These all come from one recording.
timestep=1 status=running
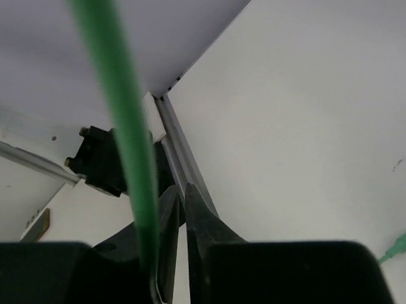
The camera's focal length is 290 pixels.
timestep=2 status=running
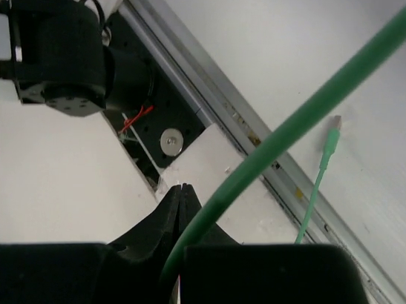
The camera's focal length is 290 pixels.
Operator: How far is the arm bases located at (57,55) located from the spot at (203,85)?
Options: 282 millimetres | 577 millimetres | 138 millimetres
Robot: 138 millimetres
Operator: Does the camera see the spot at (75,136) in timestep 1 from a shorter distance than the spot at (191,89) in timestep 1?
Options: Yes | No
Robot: Yes
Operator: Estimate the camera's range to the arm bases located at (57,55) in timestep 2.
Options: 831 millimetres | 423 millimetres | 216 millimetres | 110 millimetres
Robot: 216 millimetres
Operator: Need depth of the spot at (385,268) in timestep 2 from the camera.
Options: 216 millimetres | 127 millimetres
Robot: 216 millimetres
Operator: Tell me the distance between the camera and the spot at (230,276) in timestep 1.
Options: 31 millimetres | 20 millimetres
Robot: 31 millimetres
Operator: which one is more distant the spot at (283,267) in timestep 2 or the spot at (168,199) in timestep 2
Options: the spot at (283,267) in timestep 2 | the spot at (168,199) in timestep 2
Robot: the spot at (168,199) in timestep 2
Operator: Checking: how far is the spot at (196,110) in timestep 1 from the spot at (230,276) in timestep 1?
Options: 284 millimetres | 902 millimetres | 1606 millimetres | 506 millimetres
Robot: 506 millimetres
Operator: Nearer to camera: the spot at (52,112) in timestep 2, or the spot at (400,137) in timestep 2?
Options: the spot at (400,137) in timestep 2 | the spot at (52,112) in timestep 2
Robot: the spot at (400,137) in timestep 2
